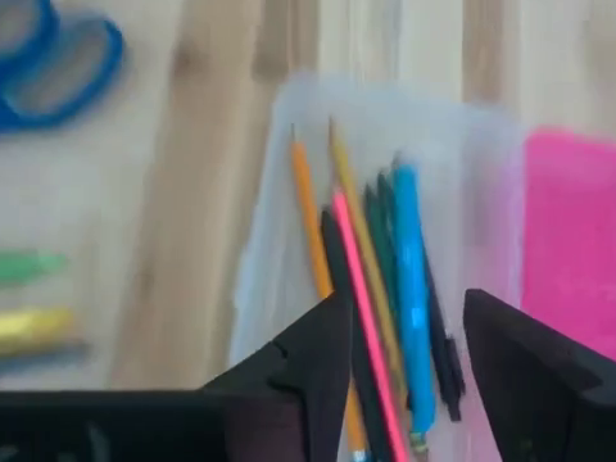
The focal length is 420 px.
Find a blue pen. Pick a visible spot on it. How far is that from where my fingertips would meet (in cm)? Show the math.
Where the fingertips would meet: pixel (409, 305), depth ≈ 10.9 cm
Blue pen: pixel (412, 288), depth ≈ 21.2 cm
Ahead = object depth − fingertip depth = 21.2 − 10.9 = 10.3 cm
Right of the fingertips ≈ 1.2 cm
Down from the fingertips ≈ 0.9 cm
Distance = √(ahead² + right² + down²) = √(10.3² + 1.2² + 0.9²) = 10.4 cm
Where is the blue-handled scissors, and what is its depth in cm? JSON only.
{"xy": [39, 62], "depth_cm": 20.8}
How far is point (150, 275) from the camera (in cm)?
20.5
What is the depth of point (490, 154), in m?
0.24
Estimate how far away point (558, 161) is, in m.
0.26
